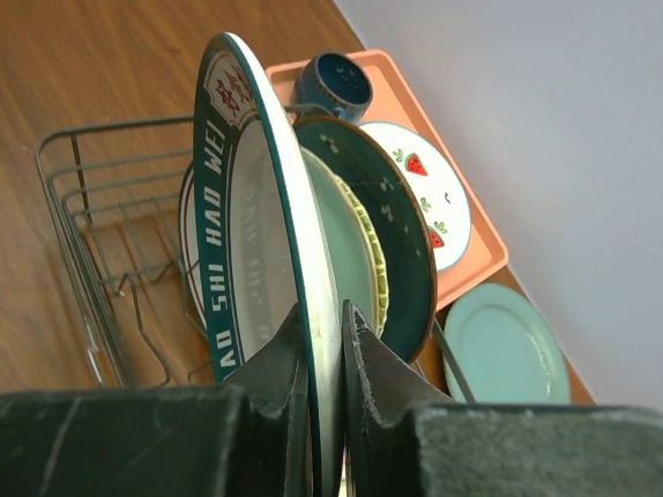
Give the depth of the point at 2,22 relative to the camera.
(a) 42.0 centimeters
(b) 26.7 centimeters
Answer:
(a)
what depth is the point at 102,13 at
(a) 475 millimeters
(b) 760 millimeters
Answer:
(a)
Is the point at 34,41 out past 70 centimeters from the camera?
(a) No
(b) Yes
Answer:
(a)
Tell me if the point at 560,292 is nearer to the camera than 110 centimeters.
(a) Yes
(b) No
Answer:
(a)
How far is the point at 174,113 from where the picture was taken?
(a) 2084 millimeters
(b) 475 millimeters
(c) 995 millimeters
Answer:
(b)
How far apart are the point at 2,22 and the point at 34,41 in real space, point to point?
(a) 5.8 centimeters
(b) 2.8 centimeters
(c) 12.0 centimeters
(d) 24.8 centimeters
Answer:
(b)
